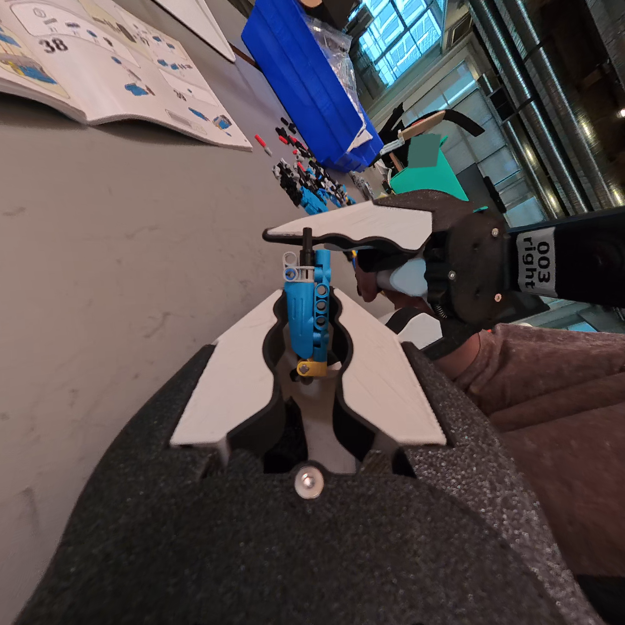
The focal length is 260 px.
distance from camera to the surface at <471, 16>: 4.35 m
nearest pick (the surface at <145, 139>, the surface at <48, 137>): The surface at <48, 137>
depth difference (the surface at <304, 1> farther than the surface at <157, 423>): 0.29 m
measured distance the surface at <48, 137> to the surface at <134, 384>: 0.14 m
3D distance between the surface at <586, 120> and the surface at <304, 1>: 5.38 m
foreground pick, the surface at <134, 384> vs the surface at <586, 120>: The surface at <134, 384>
